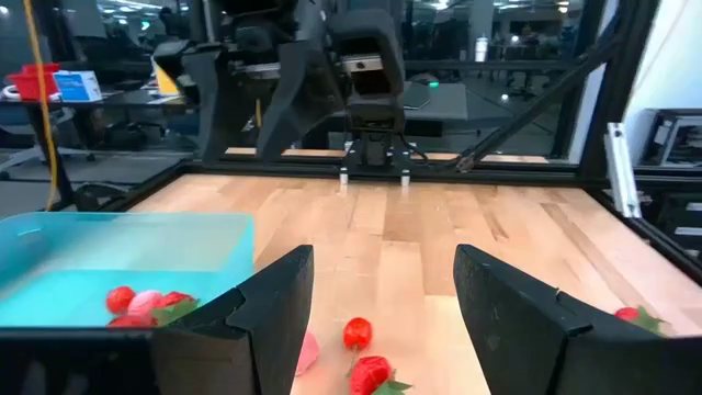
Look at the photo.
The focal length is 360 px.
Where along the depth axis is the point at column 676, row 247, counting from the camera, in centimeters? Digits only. 42.1
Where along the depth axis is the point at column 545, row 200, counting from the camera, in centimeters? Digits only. 55.6
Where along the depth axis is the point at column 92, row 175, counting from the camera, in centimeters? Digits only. 293.4
